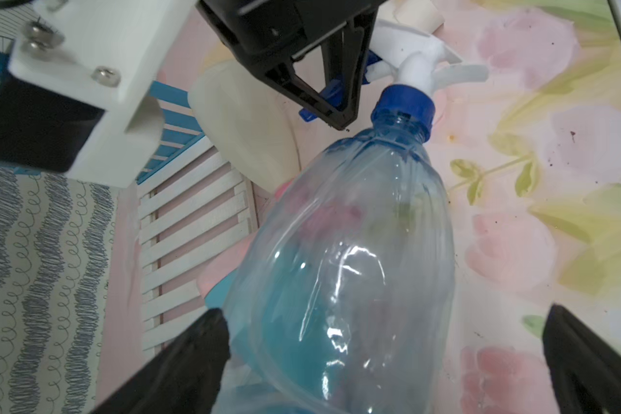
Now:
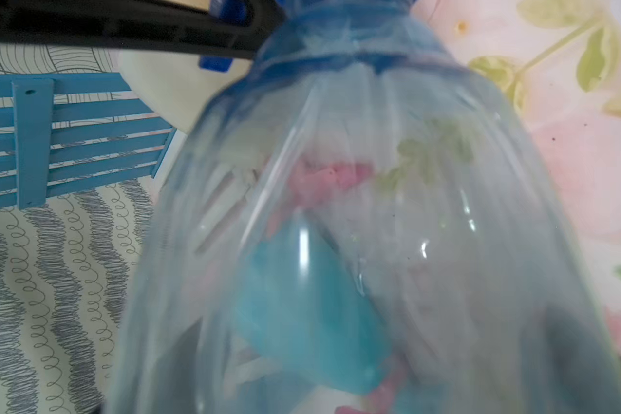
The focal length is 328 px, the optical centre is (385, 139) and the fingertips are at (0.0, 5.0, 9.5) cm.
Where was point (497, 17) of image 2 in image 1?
[474, 138]
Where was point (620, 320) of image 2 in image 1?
[520, 358]
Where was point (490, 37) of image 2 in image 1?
[467, 149]
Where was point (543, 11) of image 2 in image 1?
[501, 143]
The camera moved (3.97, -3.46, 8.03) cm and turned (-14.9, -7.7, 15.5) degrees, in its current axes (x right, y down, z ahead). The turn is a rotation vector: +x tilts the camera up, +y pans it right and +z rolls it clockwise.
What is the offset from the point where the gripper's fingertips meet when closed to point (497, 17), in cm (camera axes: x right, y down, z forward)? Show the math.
Match in image 1: (474, 138)
Lens distortion: small, but non-square pixels can throw off triangulation
Depth ≈ 17.2 cm
Right of the camera ≈ 5.9 cm
Down from the camera ≈ -6.0 cm
Offset = (right, down, depth) - fingertips = (5.9, -6.0, 17.2) - (0.0, 5.0, 9.5) = (5.9, -11.0, 7.7) cm
Between the fingers? no
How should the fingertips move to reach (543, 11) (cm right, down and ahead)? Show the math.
Match in image 1: (501, 143)
Lens distortion: small
With the camera's turn undone = (501, 143) rotated by (14.9, 7.7, -15.5) degrees = (544, 13)
Shift in y = 13 - 11 = 2 px, too small to triangulate
Depth ≈ 15.9 cm
Right of the camera ≈ 7.7 cm
Down from the camera ≈ -5.8 cm
Offset = (right, down, depth) - fingertips = (7.7, -5.8, 15.9) - (0.0, 5.0, 9.5) = (7.7, -10.8, 6.4) cm
Between the fingers? no
